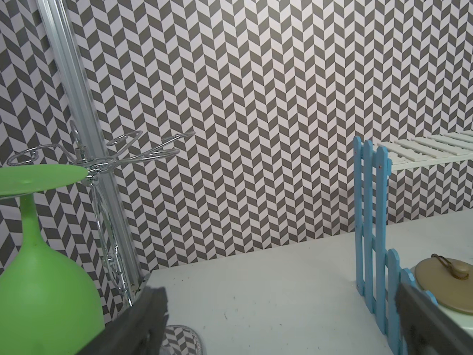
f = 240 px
* **up-down alignment to the green goblet seen at (35, 297), tool frame:** down 8.7 cm
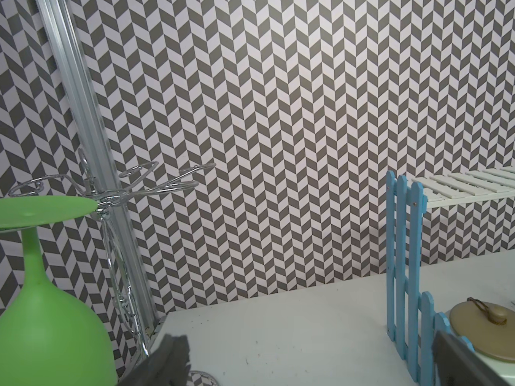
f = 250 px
* **up-down alignment to the cream canister seen at (503, 350), tool frame:** down 19.9 cm
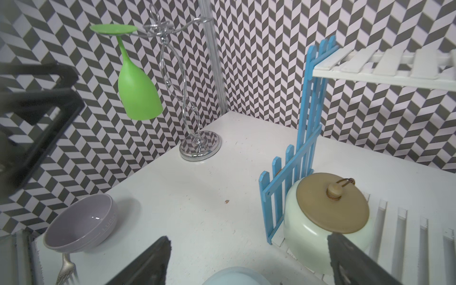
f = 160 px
* **up-down alignment to the fork, tool frame:** down 24.9 cm
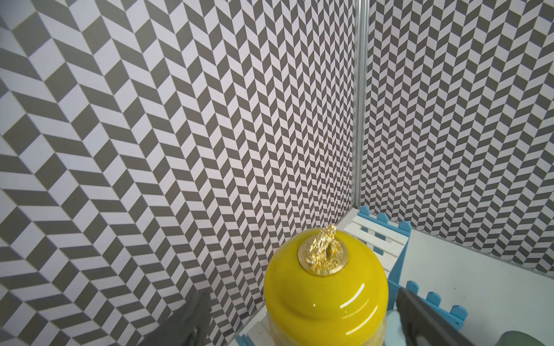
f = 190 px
* **up-down alignment to the yellow canister, tool frame:** down 6.4 cm
